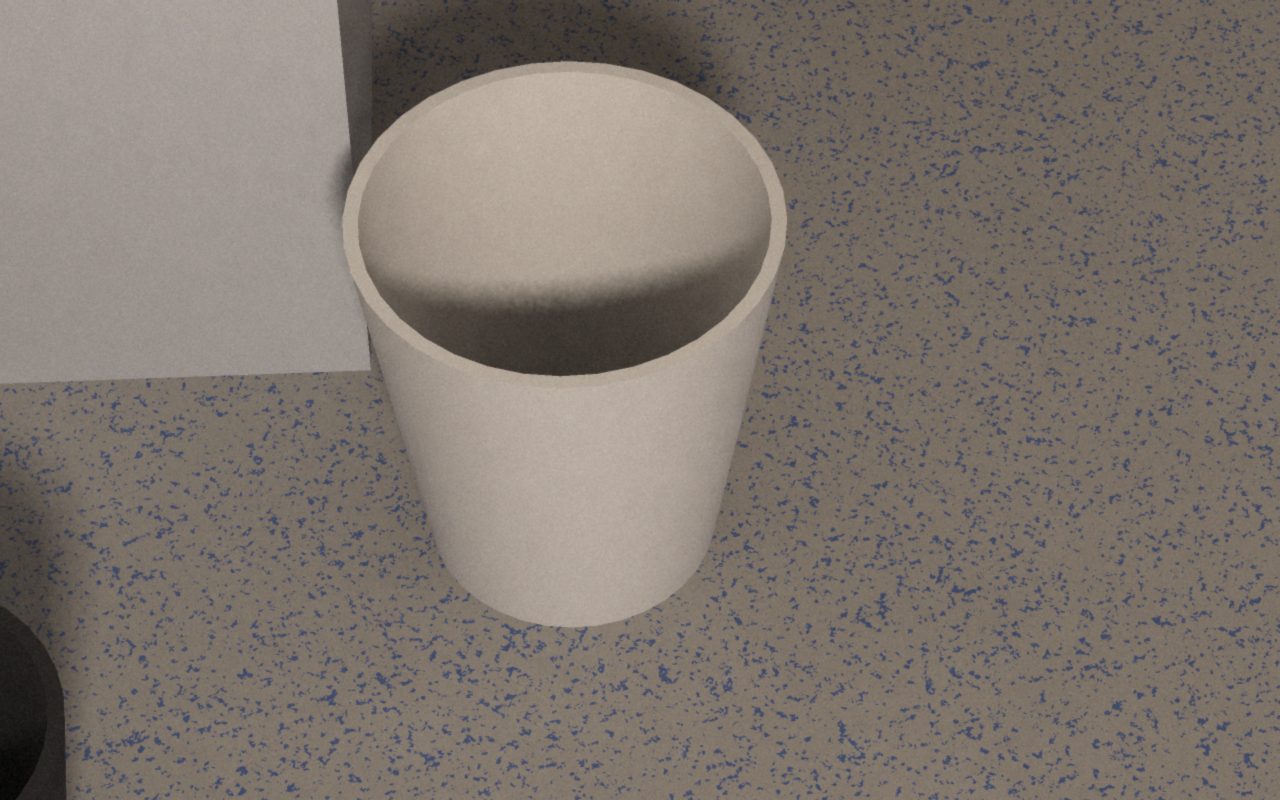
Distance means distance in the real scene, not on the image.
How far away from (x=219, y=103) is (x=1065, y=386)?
19.7 cm

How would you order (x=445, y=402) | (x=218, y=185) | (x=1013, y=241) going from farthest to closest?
(x=1013, y=241) > (x=218, y=185) > (x=445, y=402)

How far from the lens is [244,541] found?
0.800 meters

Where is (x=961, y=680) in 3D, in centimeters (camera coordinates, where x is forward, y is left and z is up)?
(77.6, -6.6, -5.8)

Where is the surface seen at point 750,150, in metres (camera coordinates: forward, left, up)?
(0.745, -0.022, 0.049)

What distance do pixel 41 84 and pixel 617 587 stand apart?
15.5 centimetres

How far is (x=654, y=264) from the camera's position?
78.7 cm

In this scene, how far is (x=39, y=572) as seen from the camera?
0.795 metres

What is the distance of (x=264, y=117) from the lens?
76.9cm

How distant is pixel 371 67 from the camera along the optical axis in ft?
2.917

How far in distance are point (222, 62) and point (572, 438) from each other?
4.29 inches

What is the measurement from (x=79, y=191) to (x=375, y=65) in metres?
0.126

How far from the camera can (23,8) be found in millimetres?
743

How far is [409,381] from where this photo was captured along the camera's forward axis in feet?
2.389

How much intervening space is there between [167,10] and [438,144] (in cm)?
6.0

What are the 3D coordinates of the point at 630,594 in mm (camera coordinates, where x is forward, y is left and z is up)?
(778, 2, -40)

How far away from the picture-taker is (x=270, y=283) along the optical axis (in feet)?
2.649

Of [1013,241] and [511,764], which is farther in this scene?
[1013,241]

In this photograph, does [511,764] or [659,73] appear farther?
[659,73]

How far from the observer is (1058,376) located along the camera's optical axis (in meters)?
0.828

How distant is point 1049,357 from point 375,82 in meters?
0.175

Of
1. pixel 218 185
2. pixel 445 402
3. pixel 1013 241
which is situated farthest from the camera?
pixel 1013 241
